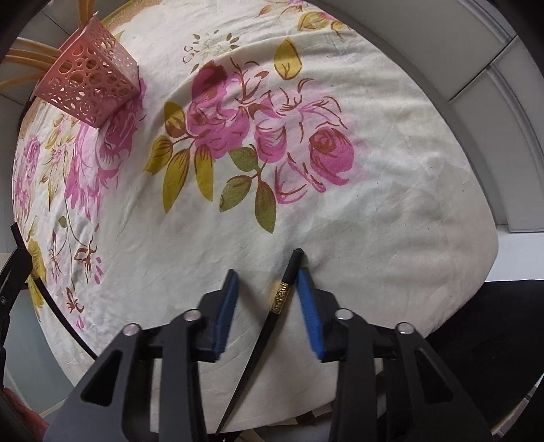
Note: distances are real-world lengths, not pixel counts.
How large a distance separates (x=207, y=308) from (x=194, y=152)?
4.20 inches

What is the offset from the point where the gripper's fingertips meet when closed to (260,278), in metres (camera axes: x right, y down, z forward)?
(-0.006, -0.003, -0.001)

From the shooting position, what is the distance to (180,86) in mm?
137

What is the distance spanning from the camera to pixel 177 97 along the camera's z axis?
13.9 cm

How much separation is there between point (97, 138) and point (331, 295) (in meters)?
0.254

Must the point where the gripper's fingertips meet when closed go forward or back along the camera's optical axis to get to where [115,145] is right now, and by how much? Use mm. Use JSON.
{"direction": "forward", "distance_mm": 20}

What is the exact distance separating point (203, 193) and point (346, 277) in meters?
0.108

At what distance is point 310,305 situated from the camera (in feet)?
0.286

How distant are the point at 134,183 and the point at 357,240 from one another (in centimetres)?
17.1

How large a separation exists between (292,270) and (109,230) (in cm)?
15.5

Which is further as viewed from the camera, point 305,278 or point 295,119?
point 295,119

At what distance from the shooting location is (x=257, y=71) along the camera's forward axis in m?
0.137

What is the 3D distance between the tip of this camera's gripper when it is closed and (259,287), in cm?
0.7

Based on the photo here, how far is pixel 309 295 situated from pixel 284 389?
9.4 cm

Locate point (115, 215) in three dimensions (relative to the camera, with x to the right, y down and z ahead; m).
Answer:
(-0.129, -0.008, 0.143)

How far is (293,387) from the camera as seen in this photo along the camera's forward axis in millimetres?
120

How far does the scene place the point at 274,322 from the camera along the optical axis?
123 mm

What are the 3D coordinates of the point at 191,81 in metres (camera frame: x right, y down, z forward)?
(-0.063, -0.118, 0.135)

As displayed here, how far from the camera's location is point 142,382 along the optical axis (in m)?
0.048

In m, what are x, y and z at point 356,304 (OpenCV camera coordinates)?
(0.057, 0.051, 0.120)

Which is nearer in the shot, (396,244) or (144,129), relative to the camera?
(396,244)

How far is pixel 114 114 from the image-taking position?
6.01 inches

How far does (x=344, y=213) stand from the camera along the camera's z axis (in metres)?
0.125

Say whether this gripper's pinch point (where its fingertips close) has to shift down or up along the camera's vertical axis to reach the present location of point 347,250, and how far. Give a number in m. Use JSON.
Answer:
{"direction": "up", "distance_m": 0.021}

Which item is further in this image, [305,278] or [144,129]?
[144,129]
